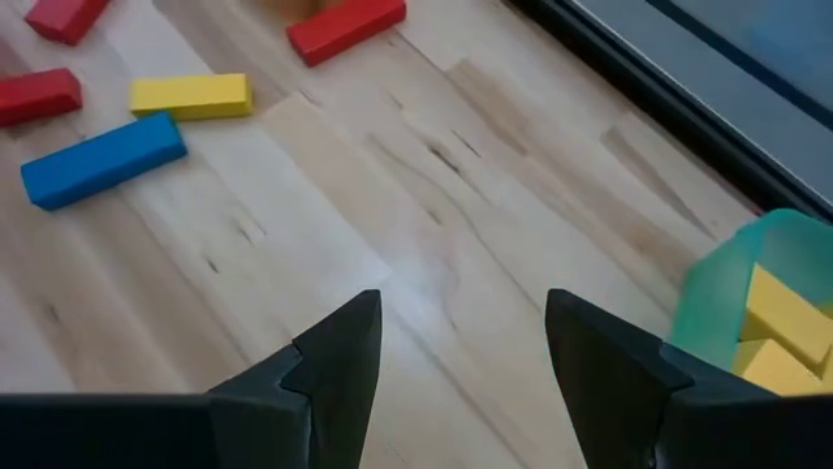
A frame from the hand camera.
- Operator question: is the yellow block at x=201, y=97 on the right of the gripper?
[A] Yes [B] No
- B
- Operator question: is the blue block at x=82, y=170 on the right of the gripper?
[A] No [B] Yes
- A
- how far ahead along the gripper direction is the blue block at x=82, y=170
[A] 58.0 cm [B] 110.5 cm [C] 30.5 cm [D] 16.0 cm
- D
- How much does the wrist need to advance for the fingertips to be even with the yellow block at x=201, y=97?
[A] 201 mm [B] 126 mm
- A
